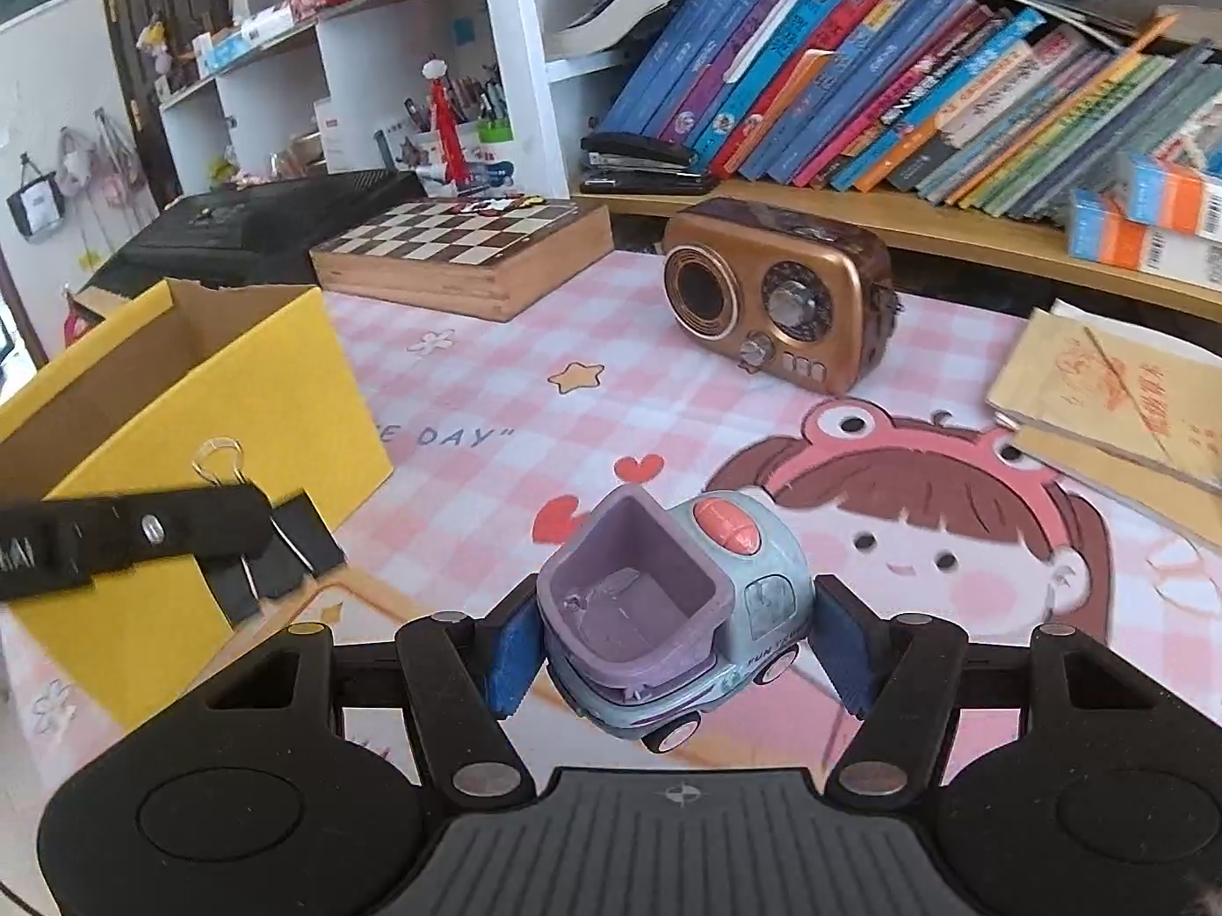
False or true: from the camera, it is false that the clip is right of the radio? True
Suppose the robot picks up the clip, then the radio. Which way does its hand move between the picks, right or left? Right
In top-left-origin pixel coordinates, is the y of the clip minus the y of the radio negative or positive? Positive
